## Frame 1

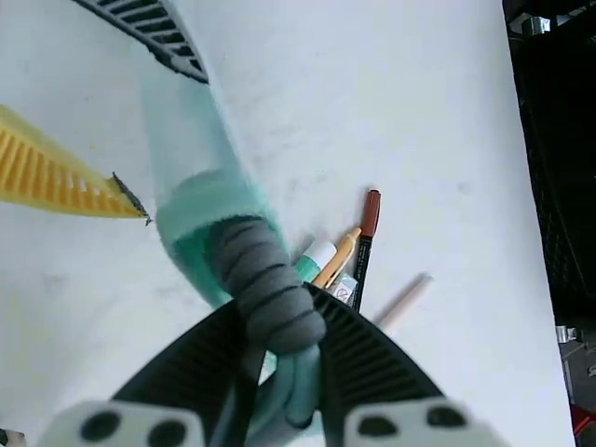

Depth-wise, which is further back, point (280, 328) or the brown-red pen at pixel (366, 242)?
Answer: the brown-red pen at pixel (366, 242)
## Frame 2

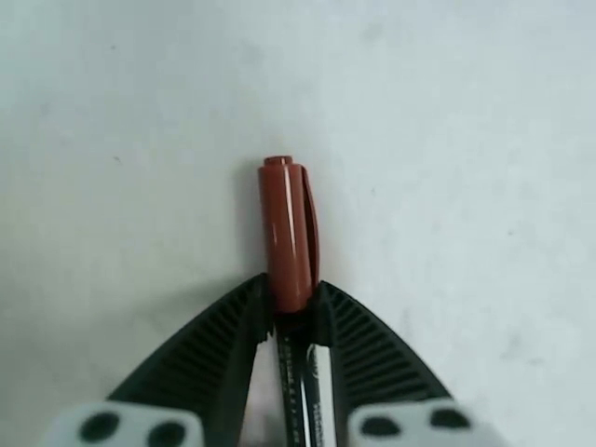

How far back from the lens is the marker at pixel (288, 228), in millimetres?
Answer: 123 mm
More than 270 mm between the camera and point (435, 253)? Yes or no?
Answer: no
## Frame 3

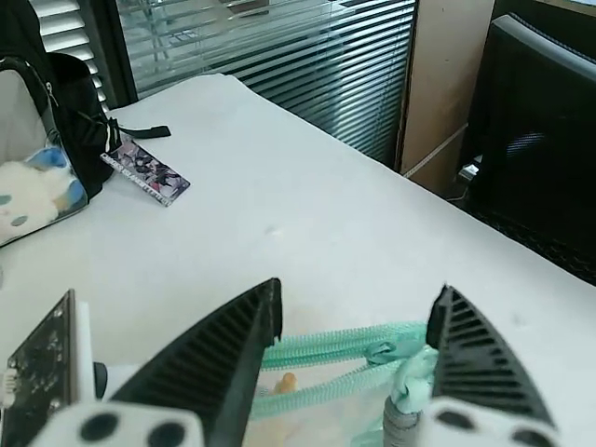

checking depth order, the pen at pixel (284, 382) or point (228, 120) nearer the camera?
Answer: the pen at pixel (284, 382)
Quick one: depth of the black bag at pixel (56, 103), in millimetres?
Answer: 428 mm
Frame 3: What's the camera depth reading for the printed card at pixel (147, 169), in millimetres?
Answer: 520 mm
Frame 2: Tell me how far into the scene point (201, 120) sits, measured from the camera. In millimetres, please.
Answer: 132 mm
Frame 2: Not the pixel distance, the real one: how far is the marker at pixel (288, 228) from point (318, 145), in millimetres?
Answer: 31 mm
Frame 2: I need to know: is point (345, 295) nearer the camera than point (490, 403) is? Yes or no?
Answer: yes
